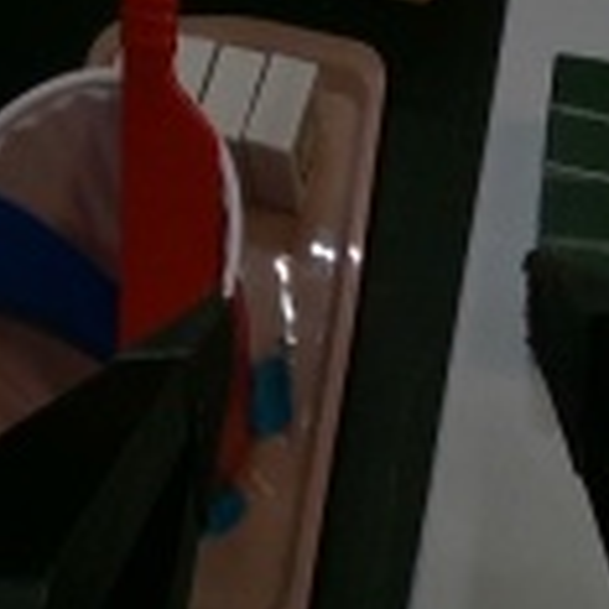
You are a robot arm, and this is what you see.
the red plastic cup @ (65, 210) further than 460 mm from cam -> No.
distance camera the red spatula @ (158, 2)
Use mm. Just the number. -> 242
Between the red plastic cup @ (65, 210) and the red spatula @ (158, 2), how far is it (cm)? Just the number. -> 7.4
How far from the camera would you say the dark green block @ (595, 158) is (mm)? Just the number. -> 305
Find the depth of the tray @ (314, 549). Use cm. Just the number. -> 30.4
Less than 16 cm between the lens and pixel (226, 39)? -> No.
